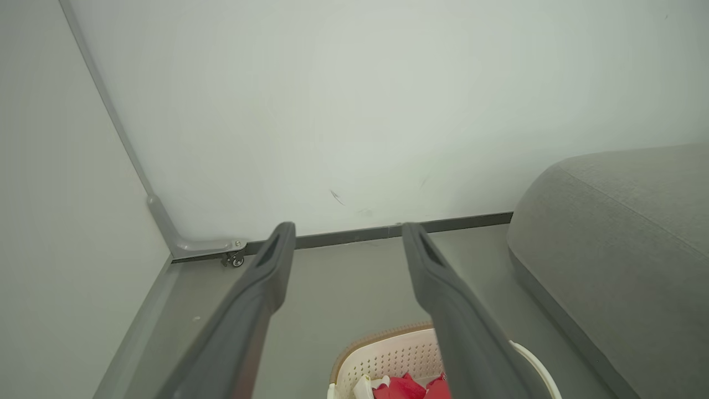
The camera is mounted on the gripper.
Please determine how far apart the spot at (527, 122) and the spot at (149, 348) are. (in cm) No need to be exact.
Answer:
115
The spot at (154, 189) vs the spot at (149, 348), which is nearer the lens?
Answer:
spot at (149, 348)
Let me check the distance from the spot at (551, 260) to the spot at (290, 39). (in cm) No need to be exact.
Answer:
74
Tell me how far into the scene the spot at (263, 216) sits, measured from the camera. (in cm) No need to be exact.
Answer:
82
Give me the depth of the spot at (551, 260). (in cm) No need to be exact.
Answer:
55
Is the distance from the camera to the spot at (290, 39) smaller than the distance from the camera to the spot at (527, 122)? Return a boolean.
Answer:
True
need distance the spot at (263, 216) to the spot at (127, 60)
(in cm) No need to be exact.
Answer:
49
